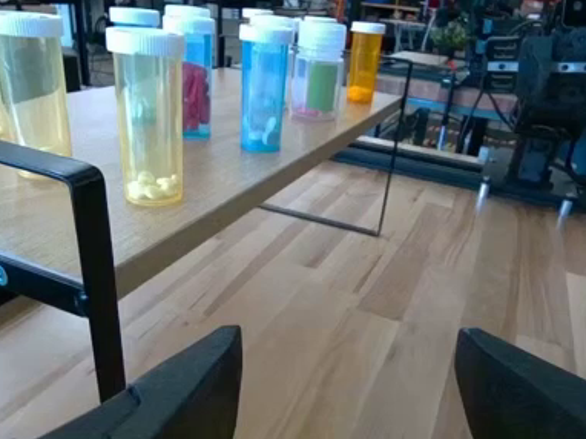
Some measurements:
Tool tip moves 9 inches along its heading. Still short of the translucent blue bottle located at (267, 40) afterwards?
no
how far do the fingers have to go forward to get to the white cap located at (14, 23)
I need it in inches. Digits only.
3.9
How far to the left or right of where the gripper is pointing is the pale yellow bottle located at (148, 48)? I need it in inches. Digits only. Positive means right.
-2.6
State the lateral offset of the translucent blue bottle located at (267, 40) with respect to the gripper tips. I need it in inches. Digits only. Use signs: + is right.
-1.3
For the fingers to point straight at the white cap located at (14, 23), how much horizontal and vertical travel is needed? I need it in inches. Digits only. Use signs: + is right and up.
[-4.6, 3.0]
